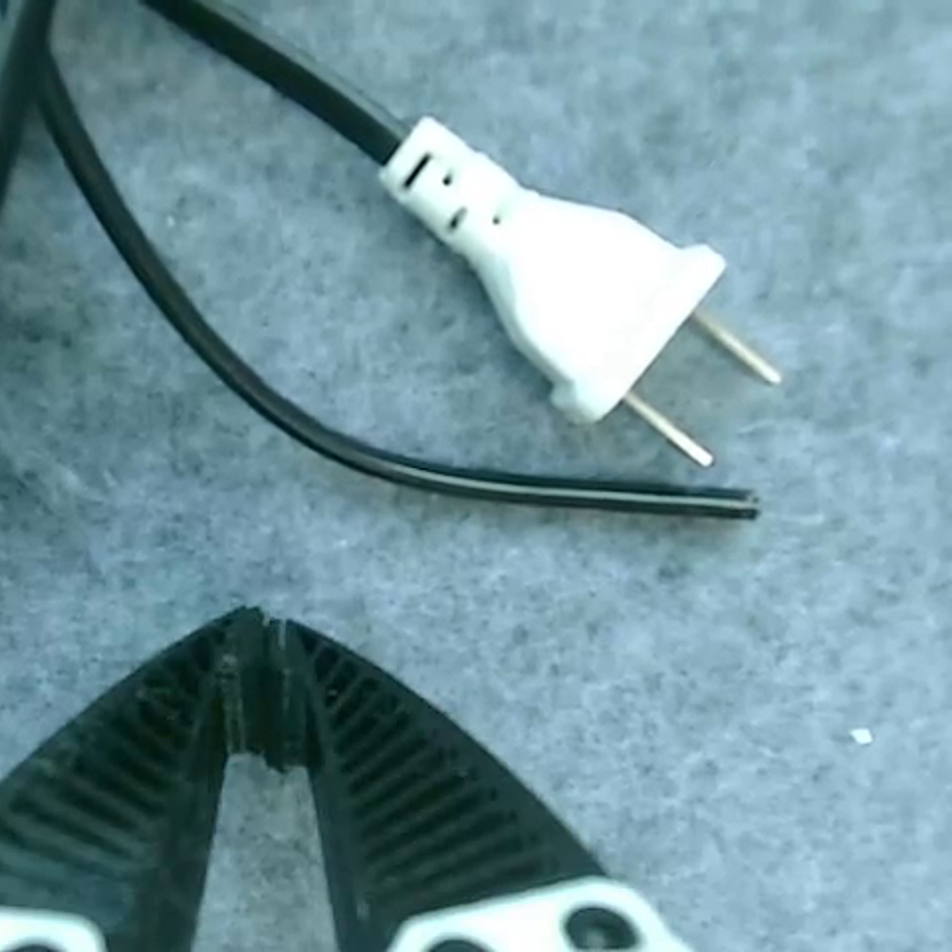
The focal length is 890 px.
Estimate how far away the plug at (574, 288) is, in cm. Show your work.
Real span ≈ 2.2 cm
Endpoints: (537, 368), (610, 212)
Span in pixels = sqrt((610 - 537)^2 + (368 - 212)^2) = 172 px
Depth = focal length * real span / span in pixels = 890 * 2.2 / 172 = 11.4 cm
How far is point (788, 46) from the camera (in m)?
0.123
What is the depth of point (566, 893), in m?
0.075
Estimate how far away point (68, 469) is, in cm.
13.0
